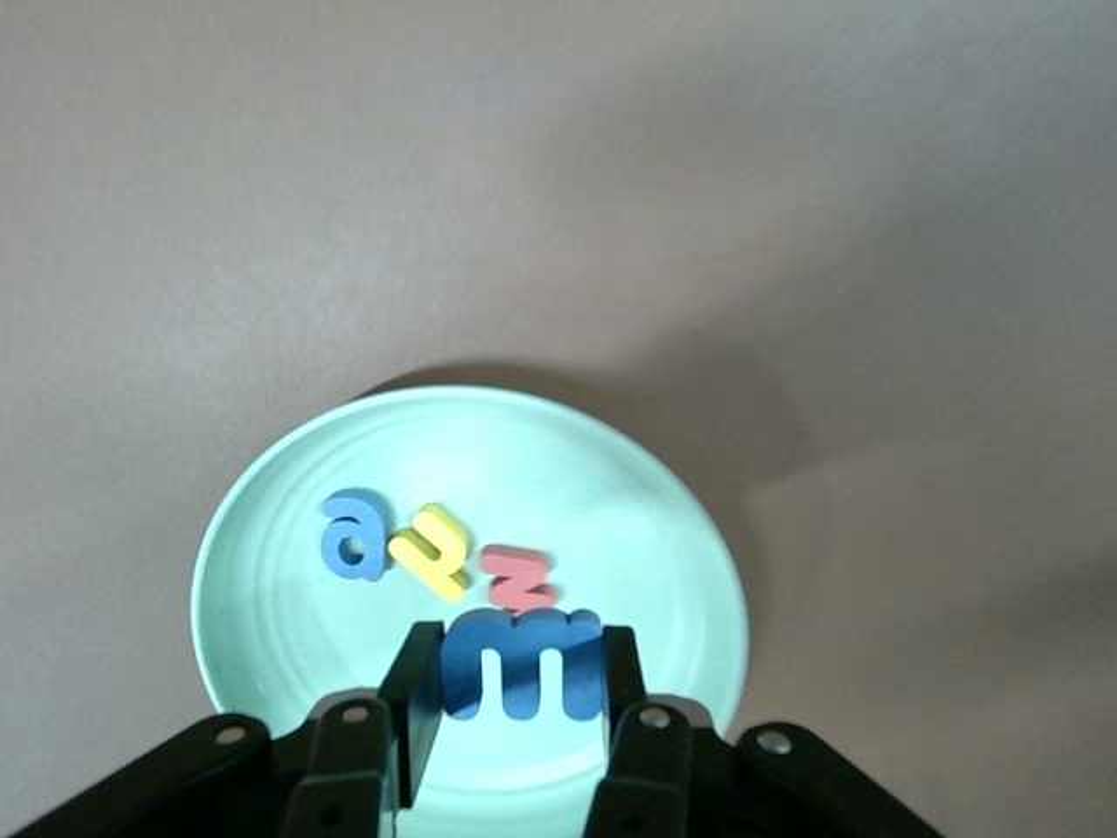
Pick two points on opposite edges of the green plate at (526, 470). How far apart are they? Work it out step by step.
Real size ≈ 18.3 cm
Edges: (197, 562), (729, 558)
Apparent size = √((729 − 197)² + (562 − 558)²) = 532 px
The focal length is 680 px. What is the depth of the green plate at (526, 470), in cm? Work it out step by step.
Depth = focal length × real size ÷ apparent size = 680 × 18.3 ÷ 532 = 23.4 cm
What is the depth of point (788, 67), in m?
0.206
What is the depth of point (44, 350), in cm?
24.0
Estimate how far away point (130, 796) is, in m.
0.093
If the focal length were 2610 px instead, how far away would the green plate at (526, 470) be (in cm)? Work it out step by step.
Depth = focal length × real size ÷ apparent size = 2610 × 18.3 ÷ 532 = 89.8 cm
